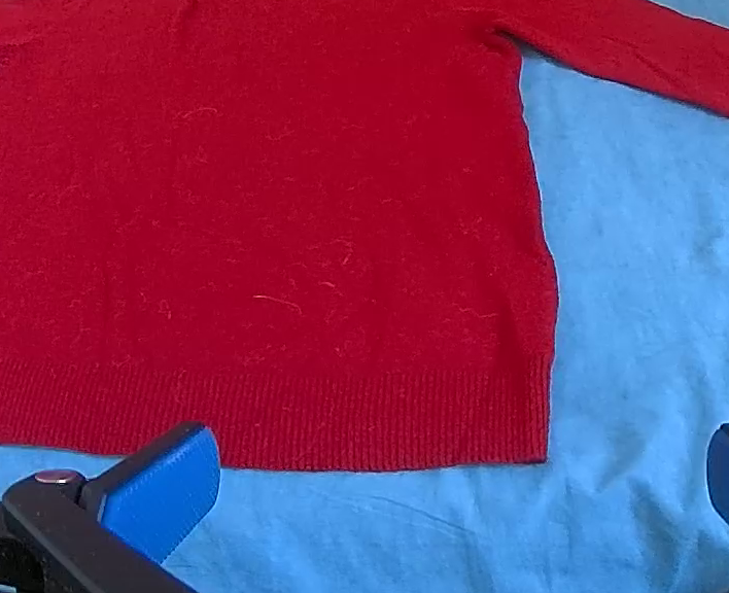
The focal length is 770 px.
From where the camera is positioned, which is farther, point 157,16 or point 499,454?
point 157,16

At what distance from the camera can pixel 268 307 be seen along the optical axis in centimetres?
39.2

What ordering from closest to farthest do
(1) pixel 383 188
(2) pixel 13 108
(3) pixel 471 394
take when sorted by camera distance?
(3) pixel 471 394 < (1) pixel 383 188 < (2) pixel 13 108

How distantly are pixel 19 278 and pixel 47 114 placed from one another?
16.7 cm

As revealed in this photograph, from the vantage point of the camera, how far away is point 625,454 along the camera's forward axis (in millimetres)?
327

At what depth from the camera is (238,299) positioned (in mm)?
396

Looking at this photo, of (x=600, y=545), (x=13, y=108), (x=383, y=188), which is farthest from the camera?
(x=13, y=108)

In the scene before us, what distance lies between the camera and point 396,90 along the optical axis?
504 millimetres

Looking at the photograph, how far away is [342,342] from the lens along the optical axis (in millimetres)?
376

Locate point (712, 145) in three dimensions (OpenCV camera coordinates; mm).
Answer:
(225, -98, 455)

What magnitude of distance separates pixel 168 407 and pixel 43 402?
71 millimetres

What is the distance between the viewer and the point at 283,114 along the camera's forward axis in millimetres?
496

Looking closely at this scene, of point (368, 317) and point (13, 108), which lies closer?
point (368, 317)

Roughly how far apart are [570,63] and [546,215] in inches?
6.08

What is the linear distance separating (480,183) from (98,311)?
0.751 ft

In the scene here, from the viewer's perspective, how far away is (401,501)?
32.4 cm

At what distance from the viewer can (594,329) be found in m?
0.372

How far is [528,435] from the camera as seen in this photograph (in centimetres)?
33.6

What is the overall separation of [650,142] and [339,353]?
0.248 meters

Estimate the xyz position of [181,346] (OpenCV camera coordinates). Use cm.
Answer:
(-9.3, 2.5, 38.1)

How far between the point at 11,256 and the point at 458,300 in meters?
0.270

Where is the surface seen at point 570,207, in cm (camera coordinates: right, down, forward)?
(11.8, -5.1, 42.7)

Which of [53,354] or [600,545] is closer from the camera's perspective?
[600,545]
